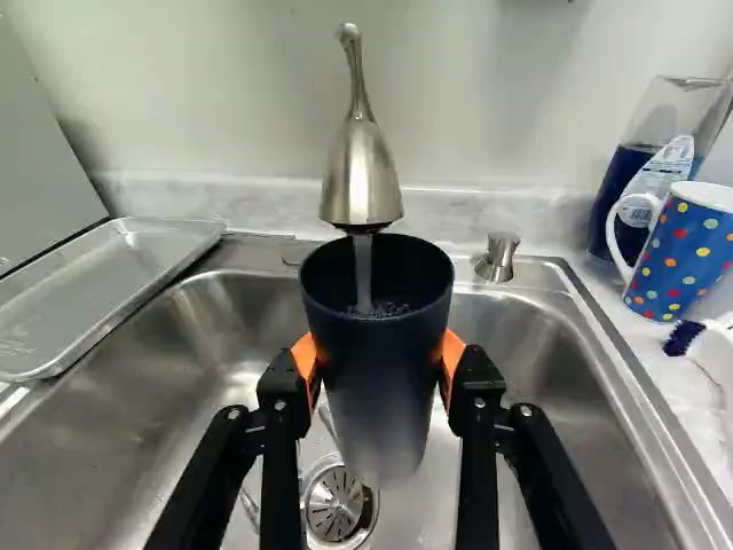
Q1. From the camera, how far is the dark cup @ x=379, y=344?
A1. 11.6 centimetres.

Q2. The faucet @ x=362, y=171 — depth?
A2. 15.6 centimetres.

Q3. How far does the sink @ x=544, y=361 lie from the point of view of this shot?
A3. 35.1 centimetres.

